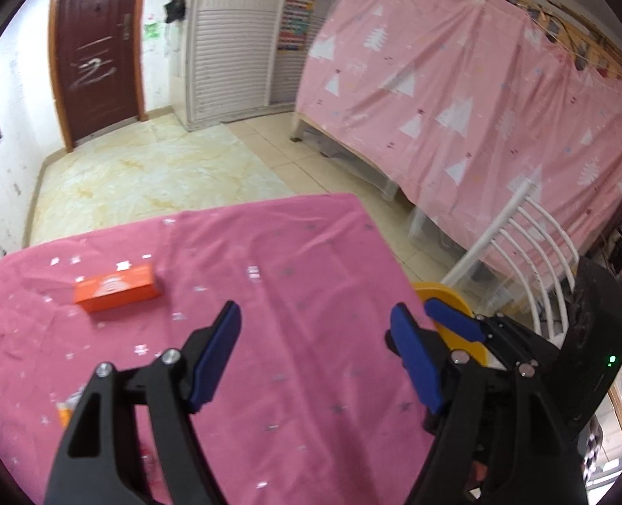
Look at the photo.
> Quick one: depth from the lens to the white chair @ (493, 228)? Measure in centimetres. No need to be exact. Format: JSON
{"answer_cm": 49}
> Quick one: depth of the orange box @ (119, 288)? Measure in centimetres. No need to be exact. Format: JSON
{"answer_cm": 18}
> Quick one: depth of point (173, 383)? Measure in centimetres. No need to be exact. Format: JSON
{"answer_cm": 6}
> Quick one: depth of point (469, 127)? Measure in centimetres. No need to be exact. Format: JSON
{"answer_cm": 96}
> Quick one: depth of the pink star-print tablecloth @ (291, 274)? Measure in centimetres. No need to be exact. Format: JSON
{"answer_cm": 25}
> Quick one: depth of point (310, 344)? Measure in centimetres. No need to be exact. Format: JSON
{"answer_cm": 21}
